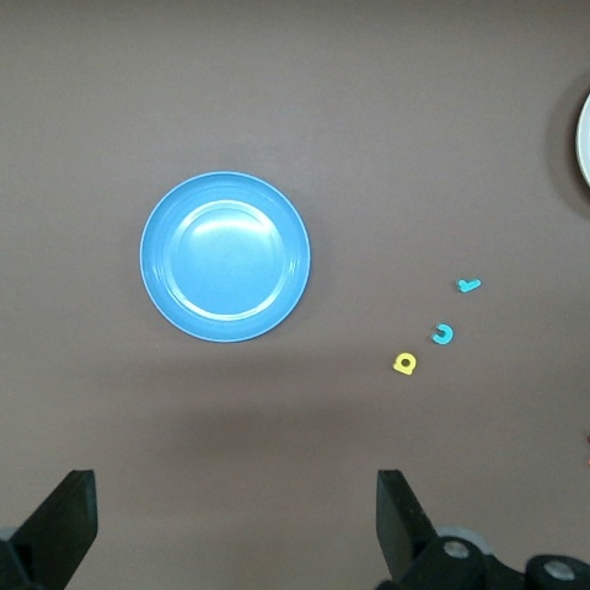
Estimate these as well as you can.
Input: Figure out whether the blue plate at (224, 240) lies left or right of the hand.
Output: left
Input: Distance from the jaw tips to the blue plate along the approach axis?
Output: around 415 mm
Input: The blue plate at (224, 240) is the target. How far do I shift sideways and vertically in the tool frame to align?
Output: 43 mm left; 98 mm up
